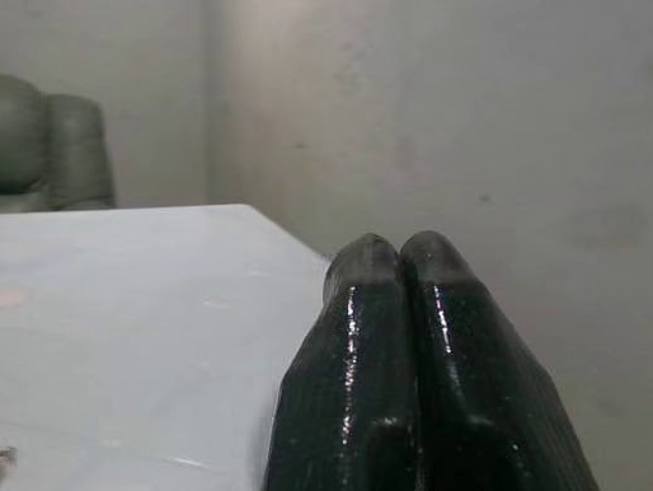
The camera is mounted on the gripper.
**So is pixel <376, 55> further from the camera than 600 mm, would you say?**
yes

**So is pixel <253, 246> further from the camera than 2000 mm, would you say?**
no

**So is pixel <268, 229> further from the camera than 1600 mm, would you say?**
no

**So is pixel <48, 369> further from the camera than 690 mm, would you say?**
no

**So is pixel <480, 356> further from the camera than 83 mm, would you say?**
no

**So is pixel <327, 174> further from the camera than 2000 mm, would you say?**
no

